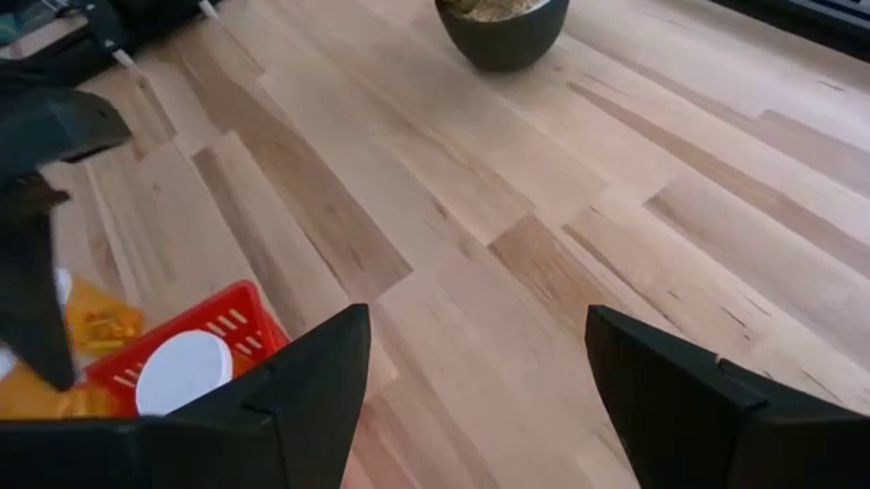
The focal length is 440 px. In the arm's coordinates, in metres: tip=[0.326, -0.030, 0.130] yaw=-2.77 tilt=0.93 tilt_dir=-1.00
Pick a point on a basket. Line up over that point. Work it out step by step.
Basket: at (256, 325)
Spot straight below the gripper: (536, 419)
Error right in the image ≈ -0.144 m
Error up in the image ≈ 0.047 m
Image right, in the arm's axes = (cos(yaw), sin(yaw)) = (cos(-2.77), sin(-2.77)) = (-0.932, -0.363)
Image up, in the arm's axes = (-sin(yaw), cos(yaw)) = (0.363, -0.932)
Move = error right × image right + error up × image up = -0.144 × (-0.932, -0.363) + 0.047 × (0.363, -0.932) = (0.151, 0.008) m
New position = tip + move = (0.326, -0.030) + (0.151, 0.008) = (0.477, -0.022) m
Distance to move = √(0.151² + 0.008²) = 0.151 m
Lined up before moving (within 0.02 m)? 0.151 ≥ 0.02, so no
